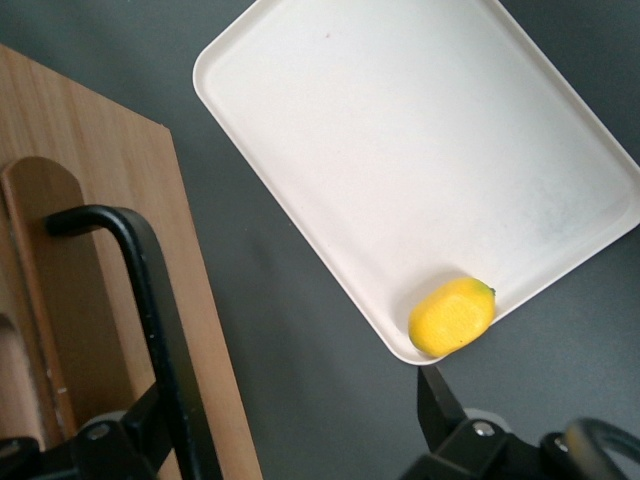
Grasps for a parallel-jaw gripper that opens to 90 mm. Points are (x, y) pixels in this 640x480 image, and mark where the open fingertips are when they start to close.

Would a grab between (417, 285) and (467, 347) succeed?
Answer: Yes

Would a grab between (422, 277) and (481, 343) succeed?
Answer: Yes

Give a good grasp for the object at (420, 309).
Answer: [[421, 282], [470, 345]]

